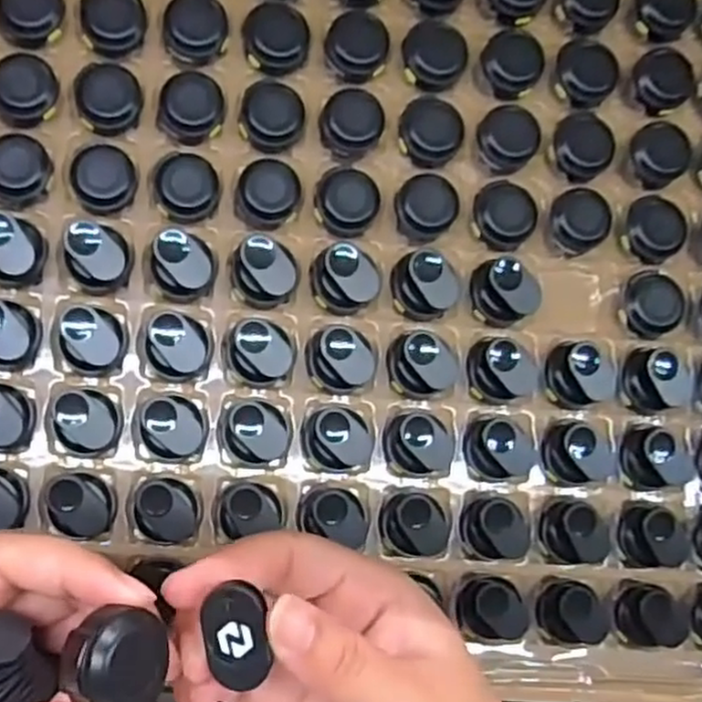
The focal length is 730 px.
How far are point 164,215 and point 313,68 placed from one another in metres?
0.10

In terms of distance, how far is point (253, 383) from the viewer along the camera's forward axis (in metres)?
0.33

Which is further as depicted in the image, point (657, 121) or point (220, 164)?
point (657, 121)

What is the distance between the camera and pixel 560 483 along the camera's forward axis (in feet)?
1.15

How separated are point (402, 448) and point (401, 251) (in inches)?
3.58

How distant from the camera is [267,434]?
311 millimetres

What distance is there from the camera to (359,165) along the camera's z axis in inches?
14.05

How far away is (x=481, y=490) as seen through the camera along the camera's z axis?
0.34 meters

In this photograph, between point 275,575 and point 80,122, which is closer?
point 275,575

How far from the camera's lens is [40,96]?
1.071ft

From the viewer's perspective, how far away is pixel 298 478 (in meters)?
0.32

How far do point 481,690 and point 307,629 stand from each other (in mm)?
74

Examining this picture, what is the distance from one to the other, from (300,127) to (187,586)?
0.23 metres

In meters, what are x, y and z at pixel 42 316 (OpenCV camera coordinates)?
(-0.135, -0.015, 0.306)

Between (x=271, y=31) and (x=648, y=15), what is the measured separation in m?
0.18

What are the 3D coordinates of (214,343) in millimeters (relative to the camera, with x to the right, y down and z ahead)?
(-62, -2, 324)

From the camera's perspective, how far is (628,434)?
1.180 feet

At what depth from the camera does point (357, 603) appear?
219 millimetres

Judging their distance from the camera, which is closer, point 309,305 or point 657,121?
point 309,305

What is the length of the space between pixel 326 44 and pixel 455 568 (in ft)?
0.81

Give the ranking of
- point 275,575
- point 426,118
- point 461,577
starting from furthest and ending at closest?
point 426,118, point 461,577, point 275,575

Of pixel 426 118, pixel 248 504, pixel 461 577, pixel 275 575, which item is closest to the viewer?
pixel 275 575

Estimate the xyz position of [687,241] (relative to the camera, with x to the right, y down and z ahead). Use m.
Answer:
(0.156, -0.047, 0.389)
